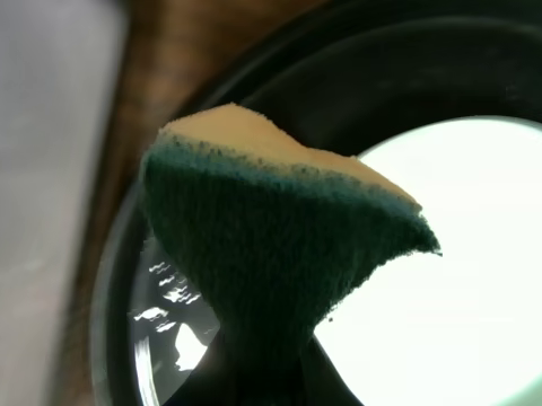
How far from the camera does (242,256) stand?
0.066 m

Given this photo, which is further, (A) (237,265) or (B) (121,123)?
(B) (121,123)

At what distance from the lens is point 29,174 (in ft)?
0.530

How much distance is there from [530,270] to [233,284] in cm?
20.1

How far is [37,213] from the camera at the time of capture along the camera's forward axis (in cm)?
16.6

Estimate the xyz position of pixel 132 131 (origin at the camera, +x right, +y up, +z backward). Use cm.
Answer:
(-6.2, 3.2, -16.3)

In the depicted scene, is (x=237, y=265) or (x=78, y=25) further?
(x=78, y=25)

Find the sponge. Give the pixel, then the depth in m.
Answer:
(273, 259), 0.066 m

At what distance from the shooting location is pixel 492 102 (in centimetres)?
18.1

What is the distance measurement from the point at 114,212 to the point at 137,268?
0.029m

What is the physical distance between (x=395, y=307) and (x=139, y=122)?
0.160 metres

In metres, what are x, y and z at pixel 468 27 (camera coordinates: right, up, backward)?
(0.091, 0.081, -0.169)

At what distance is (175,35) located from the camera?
0.517 ft

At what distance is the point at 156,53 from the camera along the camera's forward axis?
15.8cm

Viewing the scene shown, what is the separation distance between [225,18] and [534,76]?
15.1 centimetres

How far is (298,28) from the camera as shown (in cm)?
15.9

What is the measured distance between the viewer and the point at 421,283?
0.197m

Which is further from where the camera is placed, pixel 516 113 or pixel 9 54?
pixel 516 113
